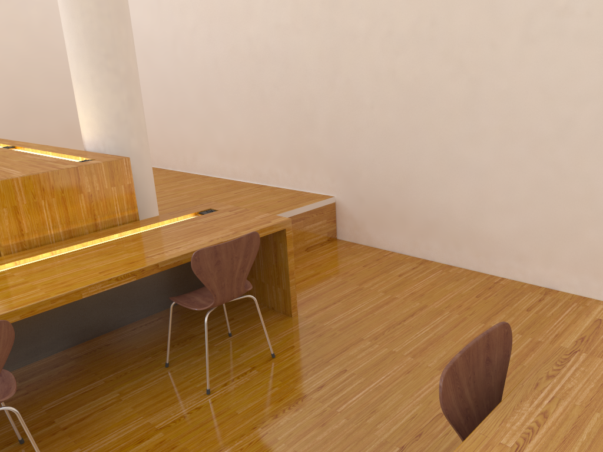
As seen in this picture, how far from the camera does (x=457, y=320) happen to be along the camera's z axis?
296 cm

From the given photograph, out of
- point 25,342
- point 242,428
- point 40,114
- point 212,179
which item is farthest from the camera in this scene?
point 40,114

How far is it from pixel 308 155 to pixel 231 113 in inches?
42.5

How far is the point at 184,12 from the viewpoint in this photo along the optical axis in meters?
5.24

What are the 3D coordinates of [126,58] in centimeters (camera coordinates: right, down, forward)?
(-113, -109, 339)

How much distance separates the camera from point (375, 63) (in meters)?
3.80

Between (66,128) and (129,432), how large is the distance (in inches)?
199

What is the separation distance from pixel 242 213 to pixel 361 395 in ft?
4.34

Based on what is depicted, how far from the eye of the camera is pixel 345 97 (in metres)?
4.07

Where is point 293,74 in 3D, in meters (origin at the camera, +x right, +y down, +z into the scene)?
(-0.07, -1.28, 4.40)

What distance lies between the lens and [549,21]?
2922 millimetres

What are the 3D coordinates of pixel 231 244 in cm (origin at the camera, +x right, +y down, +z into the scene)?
(-32, 8, 236)

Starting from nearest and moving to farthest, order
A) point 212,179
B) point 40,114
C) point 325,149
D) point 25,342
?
point 25,342
point 325,149
point 212,179
point 40,114

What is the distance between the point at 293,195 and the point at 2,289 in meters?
2.66

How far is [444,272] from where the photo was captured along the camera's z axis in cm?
364

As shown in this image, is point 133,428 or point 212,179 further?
point 212,179

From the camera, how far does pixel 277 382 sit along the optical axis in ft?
8.12

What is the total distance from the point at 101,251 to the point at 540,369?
2.05 meters

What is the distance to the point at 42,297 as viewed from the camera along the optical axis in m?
2.09

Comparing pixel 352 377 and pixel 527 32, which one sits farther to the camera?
pixel 527 32

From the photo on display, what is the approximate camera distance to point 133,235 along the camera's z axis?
2838 mm

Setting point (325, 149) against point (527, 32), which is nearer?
point (527, 32)

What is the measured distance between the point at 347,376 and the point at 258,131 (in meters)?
2.95
